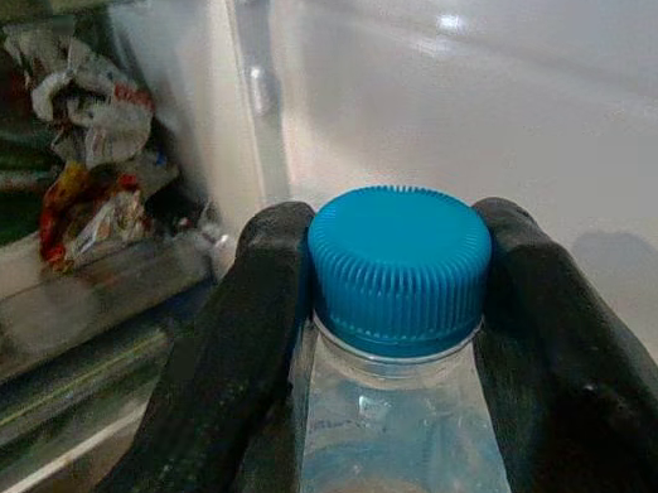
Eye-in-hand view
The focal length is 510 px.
If x were measured leftward from the right edge, which of the fridge at (545,52) and the image centre would have the higher x, the object or the centre?
Answer: The centre.
Suppose a camera move to centre the fridge at (545,52) is too large. Which side of centre will the fridge at (545,52) end up on, right or left?
Answer: Left.
